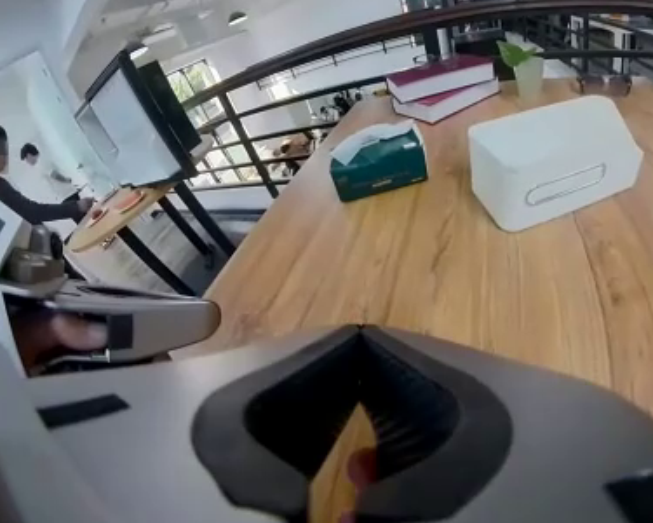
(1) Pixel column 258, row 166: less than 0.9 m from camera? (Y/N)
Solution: N.
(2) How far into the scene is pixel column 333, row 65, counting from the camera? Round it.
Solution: About 4.91 m from the camera.
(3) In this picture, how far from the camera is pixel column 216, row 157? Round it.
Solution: Maybe 2.56 m.
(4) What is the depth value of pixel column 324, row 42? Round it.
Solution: Around 0.91 m.
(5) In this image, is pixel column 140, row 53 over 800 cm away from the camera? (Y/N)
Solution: N.
